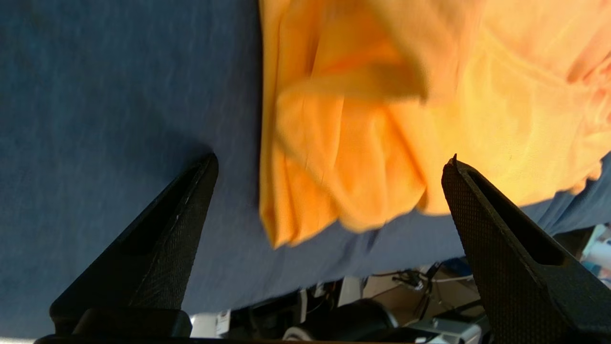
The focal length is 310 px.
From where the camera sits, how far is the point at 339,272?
0.231 meters

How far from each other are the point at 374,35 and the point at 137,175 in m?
0.092

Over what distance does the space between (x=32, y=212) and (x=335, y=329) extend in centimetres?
45.9

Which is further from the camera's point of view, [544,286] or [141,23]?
[141,23]

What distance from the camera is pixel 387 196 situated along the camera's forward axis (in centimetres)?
14.8

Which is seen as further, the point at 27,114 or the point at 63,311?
the point at 27,114

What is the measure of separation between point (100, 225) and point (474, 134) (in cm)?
21.8

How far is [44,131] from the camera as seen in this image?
0.302 ft

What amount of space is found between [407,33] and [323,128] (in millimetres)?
46

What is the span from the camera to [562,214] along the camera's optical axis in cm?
46.1

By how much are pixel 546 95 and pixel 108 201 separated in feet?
1.072

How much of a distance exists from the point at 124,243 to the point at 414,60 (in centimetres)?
8.6

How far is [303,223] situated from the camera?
13.6 centimetres

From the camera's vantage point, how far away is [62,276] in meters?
0.118

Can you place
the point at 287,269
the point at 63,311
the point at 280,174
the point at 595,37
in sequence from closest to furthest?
the point at 63,311
the point at 280,174
the point at 287,269
the point at 595,37

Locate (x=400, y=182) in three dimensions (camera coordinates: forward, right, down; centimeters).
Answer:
(15.2, 4.7, 0.3)

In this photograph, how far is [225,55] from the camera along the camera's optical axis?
106 mm

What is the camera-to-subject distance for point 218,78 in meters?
0.108

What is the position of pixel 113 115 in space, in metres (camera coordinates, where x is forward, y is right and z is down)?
(0.098, -0.060, -0.019)

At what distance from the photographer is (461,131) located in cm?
19.2

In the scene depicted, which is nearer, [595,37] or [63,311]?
[63,311]

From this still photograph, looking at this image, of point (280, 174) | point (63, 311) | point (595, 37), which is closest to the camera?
point (63, 311)

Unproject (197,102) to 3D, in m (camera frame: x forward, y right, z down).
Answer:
(0.108, -0.037, -0.025)
